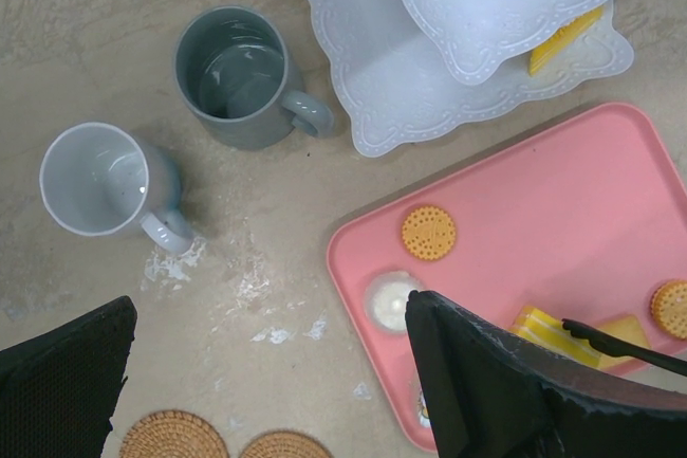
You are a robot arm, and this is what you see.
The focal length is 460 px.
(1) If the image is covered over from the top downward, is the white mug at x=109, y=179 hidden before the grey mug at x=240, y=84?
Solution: no
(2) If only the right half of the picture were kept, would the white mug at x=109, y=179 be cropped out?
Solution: yes
